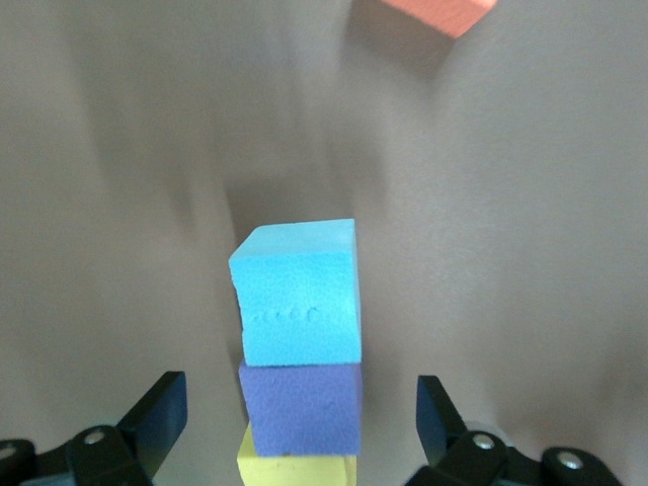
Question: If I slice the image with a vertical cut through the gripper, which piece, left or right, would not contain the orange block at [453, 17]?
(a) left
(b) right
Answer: a

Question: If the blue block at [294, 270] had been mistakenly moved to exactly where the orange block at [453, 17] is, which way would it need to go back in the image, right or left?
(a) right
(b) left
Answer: b

